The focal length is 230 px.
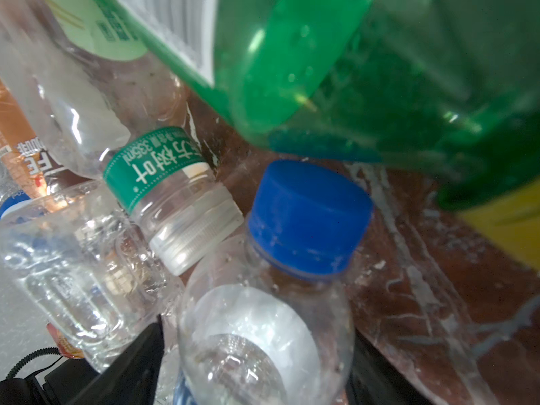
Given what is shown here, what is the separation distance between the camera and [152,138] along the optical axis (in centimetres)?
8.4

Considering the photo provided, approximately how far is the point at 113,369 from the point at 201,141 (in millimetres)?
95

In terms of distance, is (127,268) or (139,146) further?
(127,268)

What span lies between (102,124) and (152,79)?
26 millimetres

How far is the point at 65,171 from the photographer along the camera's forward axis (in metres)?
0.13

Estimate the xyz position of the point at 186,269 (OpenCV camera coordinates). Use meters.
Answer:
(-0.035, 0.026, 0.091)

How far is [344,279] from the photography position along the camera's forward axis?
0.331ft

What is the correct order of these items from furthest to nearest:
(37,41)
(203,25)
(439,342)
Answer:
(439,342) → (37,41) → (203,25)

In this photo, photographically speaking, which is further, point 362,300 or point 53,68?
point 362,300

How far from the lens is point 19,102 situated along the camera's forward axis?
8.0 cm

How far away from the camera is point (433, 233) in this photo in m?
0.08

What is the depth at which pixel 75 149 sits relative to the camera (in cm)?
8.0

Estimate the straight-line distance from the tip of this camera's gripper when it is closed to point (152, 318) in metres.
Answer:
0.06

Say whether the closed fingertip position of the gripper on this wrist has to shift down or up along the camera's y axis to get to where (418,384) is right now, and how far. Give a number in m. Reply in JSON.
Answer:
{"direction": "down", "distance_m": 0.017}

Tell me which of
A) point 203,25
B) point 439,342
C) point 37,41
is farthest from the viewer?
point 439,342

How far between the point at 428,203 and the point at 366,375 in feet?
0.18

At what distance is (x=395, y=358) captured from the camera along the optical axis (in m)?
0.10

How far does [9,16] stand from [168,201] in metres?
0.07

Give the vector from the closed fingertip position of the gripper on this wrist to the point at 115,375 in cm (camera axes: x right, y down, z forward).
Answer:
(-3.4, -0.4, -3.2)

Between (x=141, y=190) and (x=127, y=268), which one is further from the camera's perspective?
(x=127, y=268)

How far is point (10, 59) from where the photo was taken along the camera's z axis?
7.0cm

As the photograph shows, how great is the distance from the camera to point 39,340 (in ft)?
1.60

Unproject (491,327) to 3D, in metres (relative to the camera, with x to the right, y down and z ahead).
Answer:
(0.071, 0.038, 0.081)

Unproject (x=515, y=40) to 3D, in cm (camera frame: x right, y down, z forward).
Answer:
(5.9, -3.7, 6.2)

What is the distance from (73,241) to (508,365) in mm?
167

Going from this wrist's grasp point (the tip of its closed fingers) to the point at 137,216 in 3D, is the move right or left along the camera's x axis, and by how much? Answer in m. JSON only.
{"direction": "left", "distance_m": 0.042}
